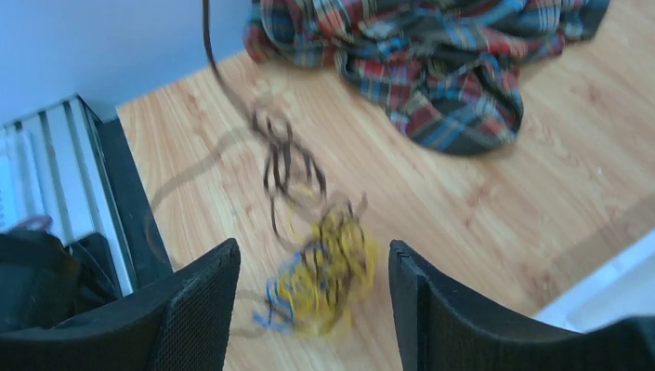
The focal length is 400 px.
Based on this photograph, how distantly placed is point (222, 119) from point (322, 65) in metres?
0.133

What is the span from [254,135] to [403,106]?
0.538 ft

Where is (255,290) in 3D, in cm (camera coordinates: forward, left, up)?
(35.1, 6.4, -9.3)

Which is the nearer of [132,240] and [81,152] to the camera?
[132,240]

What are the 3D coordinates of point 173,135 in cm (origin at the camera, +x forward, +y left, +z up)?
(45.5, 17.5, 5.7)

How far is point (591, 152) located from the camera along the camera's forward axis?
388 mm

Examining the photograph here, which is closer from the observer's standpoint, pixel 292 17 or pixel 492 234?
pixel 492 234

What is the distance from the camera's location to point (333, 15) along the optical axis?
41.1cm

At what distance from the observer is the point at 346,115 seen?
44.3 cm

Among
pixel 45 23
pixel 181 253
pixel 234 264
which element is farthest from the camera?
pixel 45 23

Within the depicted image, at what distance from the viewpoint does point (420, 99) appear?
41.3 cm

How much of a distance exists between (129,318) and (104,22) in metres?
0.485

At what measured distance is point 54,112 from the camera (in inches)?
19.41

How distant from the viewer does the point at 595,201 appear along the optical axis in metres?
0.361

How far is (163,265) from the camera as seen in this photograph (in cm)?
38.3

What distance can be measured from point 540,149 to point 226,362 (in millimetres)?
353

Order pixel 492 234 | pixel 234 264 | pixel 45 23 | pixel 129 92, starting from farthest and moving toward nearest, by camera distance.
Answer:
pixel 129 92 > pixel 45 23 > pixel 492 234 > pixel 234 264

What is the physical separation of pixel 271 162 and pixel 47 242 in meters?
0.214

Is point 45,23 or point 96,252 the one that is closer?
point 96,252

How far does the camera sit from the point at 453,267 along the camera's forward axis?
343 mm

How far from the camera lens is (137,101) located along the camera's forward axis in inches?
19.27

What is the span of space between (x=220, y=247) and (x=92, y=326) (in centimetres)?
6.3

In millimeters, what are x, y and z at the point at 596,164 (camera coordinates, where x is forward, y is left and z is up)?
(380, -259, 20)
